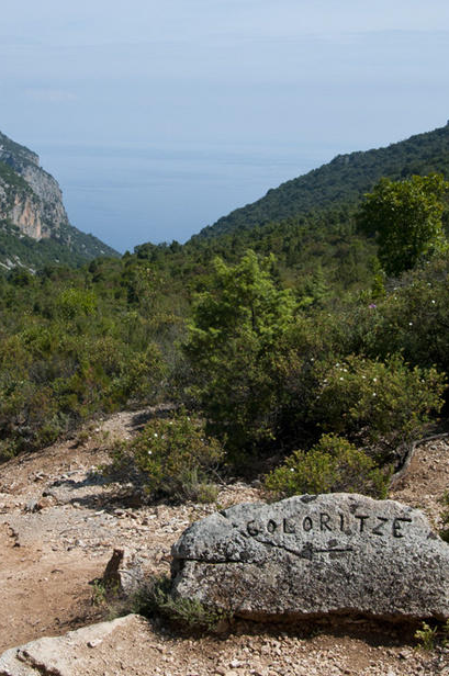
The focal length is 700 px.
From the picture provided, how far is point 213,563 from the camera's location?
5247 millimetres

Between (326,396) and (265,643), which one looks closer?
(265,643)

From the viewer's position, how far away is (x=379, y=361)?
369 inches

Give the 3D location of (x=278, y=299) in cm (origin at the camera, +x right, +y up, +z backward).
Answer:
(91, 68, -1219)

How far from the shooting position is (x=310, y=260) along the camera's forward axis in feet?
140

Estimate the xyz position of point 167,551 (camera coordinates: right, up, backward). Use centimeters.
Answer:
(-53, -195, -662)

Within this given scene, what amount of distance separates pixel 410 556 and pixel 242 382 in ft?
15.8

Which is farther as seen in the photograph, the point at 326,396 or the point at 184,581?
the point at 326,396

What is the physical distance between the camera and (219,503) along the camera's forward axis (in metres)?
7.95

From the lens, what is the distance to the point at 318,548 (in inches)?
202

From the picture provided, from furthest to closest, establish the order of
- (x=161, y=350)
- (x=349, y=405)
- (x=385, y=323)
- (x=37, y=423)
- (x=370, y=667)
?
(x=161, y=350) > (x=37, y=423) > (x=385, y=323) > (x=349, y=405) > (x=370, y=667)

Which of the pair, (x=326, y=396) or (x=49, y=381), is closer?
(x=326, y=396)

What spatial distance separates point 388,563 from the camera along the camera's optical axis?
5.02 m

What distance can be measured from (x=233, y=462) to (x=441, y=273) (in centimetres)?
499

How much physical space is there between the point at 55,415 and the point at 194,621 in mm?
7290

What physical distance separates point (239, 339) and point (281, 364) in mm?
1331

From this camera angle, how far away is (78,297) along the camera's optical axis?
94.5ft

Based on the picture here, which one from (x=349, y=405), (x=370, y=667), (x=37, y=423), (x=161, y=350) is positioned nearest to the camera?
(x=370, y=667)

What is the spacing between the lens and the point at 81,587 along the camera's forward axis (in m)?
6.67

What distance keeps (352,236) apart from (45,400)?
40.8 metres

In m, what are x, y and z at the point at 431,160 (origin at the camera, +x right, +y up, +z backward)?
(20.96, 18.03, -71.73)

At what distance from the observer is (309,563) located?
513 cm

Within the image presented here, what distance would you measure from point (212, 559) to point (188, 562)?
0.63 ft
